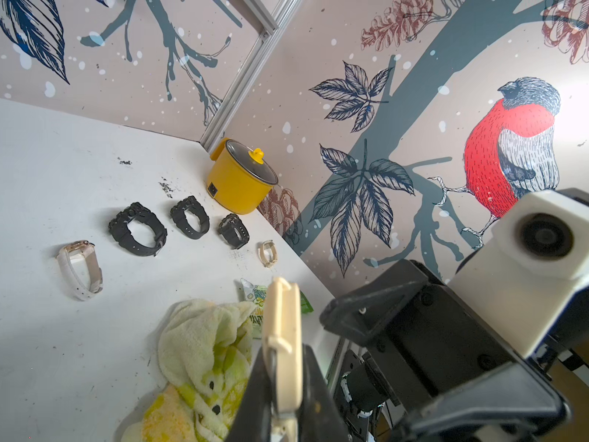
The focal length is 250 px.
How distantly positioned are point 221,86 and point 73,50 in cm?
39.8

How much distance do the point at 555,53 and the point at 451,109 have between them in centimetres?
19.2

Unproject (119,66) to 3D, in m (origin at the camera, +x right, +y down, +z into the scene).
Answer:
(-0.398, -0.328, 0.538)

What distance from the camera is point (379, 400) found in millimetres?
437

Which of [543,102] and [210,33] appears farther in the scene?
[210,33]

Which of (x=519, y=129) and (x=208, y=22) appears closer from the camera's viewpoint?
(x=519, y=129)

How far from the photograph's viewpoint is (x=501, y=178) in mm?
594

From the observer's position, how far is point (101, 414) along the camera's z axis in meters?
0.23

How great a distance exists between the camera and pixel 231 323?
0.32 m

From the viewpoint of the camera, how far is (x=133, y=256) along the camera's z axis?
0.37 meters

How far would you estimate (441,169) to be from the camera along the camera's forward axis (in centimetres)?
62.9

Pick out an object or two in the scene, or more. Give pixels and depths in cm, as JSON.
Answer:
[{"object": "watch", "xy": [282, 343], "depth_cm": 6.4}, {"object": "yellow-green cloth", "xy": [199, 356], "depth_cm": 28.6}]

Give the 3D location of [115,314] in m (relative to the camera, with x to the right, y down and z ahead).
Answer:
(-0.221, 0.107, 0.297)

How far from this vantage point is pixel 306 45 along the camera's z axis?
0.73 meters

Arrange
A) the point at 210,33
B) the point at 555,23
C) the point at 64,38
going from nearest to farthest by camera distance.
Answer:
the point at 64,38, the point at 555,23, the point at 210,33

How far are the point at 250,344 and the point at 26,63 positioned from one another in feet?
1.98

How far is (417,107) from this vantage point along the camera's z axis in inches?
24.57

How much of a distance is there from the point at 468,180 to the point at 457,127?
0.401ft
